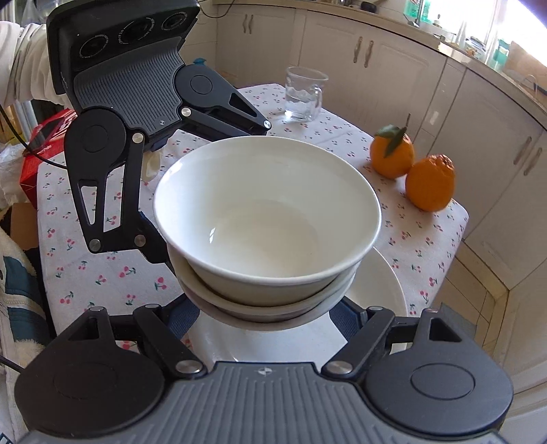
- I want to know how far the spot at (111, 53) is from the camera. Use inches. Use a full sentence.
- Measured from the camera, the spot at (111, 53) is 4.0 in away.
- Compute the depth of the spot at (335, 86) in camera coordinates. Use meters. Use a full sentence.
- The spot at (335, 86) has a depth from the camera of 1.088 m.
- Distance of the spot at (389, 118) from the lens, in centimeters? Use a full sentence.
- From the lens, the spot at (389, 118) is about 96.7 cm away.
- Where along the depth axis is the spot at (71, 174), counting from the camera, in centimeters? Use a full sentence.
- Looking through the camera, the spot at (71, 174) is about 11.2 cm away.
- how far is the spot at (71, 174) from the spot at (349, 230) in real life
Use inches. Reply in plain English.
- Straight-line distance, the spot at (349, 230) to the spot at (71, 174): 6.2 in.
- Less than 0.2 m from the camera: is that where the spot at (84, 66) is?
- Yes
